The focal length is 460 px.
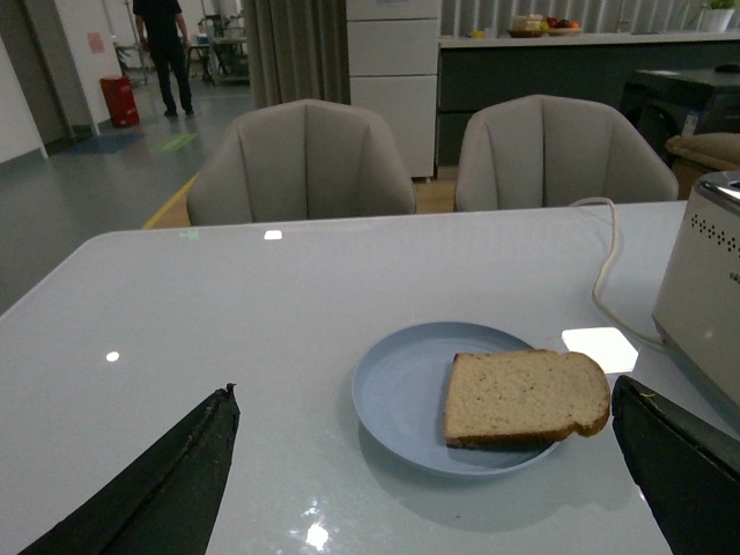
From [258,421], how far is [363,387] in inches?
4.07

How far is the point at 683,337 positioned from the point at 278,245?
0.571 metres

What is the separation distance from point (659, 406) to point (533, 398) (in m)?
0.324

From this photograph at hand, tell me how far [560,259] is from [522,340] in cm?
26.4

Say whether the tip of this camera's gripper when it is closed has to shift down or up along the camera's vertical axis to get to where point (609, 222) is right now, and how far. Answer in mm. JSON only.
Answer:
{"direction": "up", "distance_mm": 129}

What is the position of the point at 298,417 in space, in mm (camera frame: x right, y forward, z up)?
(-67, 430, -125)

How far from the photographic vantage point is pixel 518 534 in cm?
32.8

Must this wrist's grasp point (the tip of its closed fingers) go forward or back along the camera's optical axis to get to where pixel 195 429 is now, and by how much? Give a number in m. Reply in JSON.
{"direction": "back", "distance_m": 0.019}

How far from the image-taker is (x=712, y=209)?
1.360 ft

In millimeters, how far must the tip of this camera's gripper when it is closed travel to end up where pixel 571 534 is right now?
307

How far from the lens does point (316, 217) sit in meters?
1.041

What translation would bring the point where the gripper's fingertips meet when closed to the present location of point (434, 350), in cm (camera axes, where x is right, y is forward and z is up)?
(5.9, 39.8, -5.1)

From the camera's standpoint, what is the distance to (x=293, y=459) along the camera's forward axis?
390mm

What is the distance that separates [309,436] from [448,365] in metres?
0.160

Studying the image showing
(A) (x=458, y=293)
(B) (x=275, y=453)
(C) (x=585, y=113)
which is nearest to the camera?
(B) (x=275, y=453)

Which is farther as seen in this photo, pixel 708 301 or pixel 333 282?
pixel 333 282

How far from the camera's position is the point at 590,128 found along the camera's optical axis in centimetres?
100.4

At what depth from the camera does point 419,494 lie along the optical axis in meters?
0.359

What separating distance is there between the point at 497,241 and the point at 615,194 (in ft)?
1.403

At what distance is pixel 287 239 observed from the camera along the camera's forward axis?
0.786 meters

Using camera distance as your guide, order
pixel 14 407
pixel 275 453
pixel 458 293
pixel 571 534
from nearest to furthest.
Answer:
pixel 571 534 < pixel 275 453 < pixel 14 407 < pixel 458 293

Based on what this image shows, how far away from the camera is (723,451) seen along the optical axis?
0.245 ft

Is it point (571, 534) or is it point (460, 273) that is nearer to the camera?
point (571, 534)

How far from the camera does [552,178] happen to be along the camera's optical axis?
3.352ft

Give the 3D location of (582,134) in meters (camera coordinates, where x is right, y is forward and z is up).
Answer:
(0.462, 1.003, 0.327)

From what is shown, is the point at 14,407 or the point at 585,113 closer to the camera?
the point at 14,407

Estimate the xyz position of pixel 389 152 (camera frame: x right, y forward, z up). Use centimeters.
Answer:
(3.8, 96.2, 27.6)
